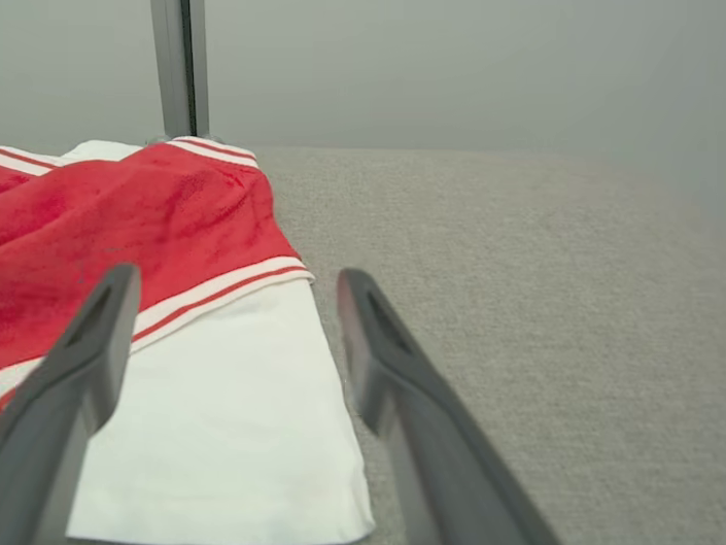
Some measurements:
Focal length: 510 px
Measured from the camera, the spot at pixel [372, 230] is 306 mm away.
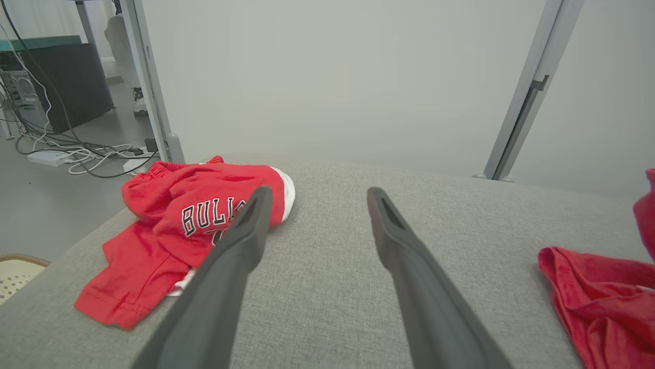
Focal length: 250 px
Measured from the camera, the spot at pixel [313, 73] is 644 mm away.
